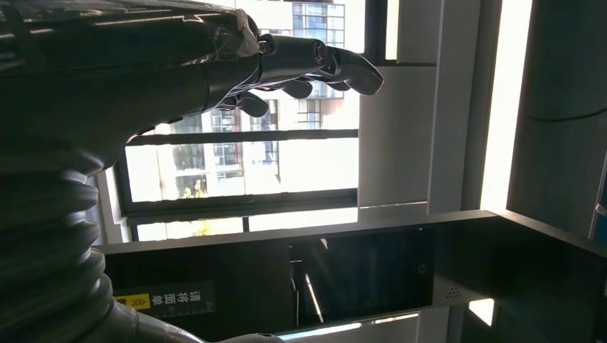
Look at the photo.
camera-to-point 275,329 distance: 42 centimeters
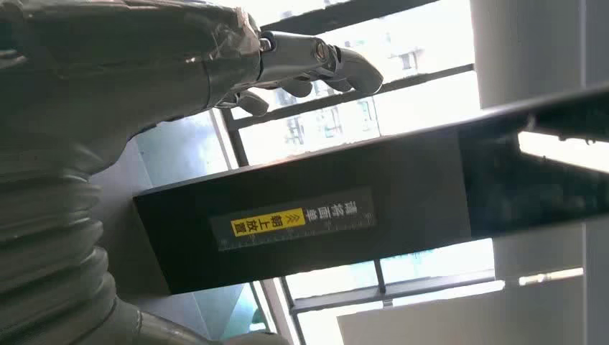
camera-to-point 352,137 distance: 161 centimeters
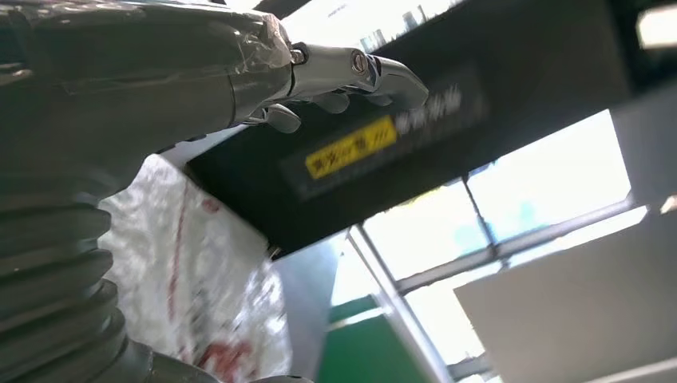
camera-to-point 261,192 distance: 36 centimeters
